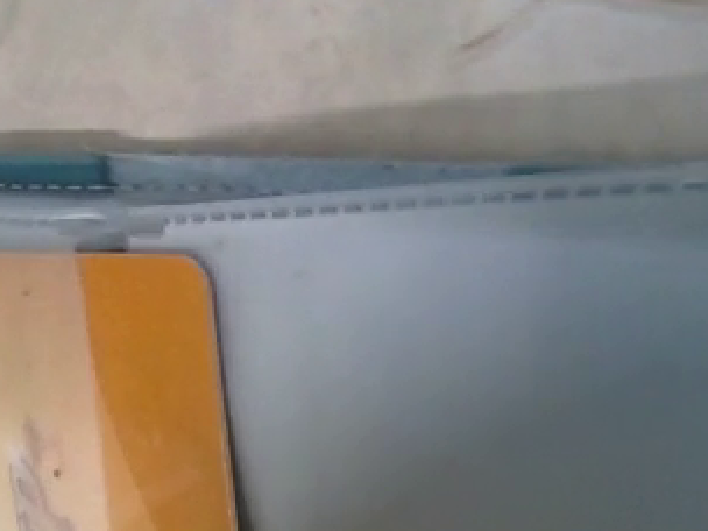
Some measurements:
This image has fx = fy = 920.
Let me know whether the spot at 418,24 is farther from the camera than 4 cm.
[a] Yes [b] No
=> a
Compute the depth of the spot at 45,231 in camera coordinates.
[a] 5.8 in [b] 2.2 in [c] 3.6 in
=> c
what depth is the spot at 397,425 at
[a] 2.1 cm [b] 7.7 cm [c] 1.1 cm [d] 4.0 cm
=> b
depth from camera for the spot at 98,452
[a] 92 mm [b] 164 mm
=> a
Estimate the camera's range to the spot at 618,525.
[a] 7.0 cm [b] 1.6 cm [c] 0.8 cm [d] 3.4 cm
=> a
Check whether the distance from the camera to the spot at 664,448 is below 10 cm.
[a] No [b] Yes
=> b
